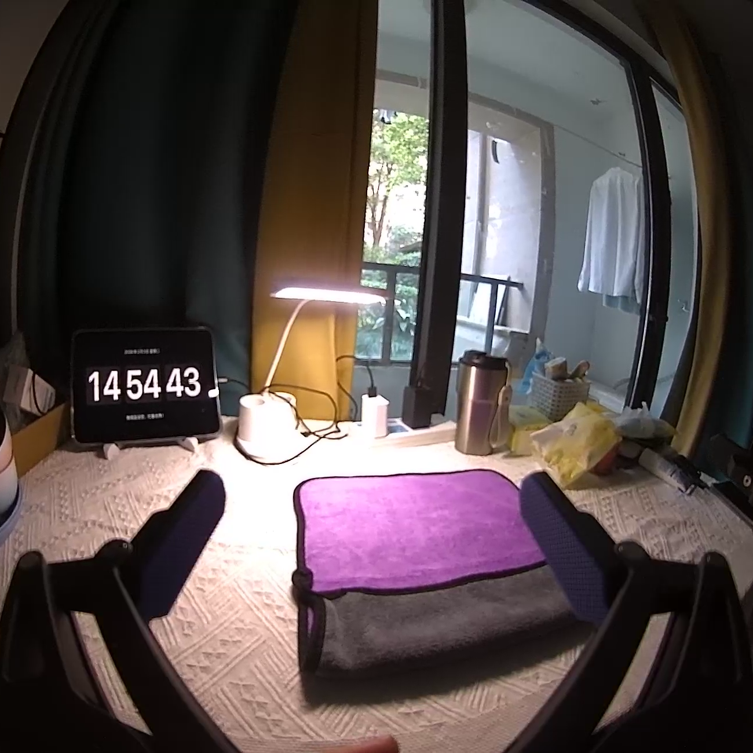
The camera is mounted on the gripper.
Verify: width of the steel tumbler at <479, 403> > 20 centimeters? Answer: no
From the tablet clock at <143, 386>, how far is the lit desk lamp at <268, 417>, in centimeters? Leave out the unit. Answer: 20.8
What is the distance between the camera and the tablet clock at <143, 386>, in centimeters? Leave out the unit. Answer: 47.3
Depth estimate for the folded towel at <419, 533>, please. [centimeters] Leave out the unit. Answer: 35.6
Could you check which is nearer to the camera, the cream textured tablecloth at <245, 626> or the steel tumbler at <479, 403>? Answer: cream textured tablecloth
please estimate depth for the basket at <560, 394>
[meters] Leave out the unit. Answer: 0.604
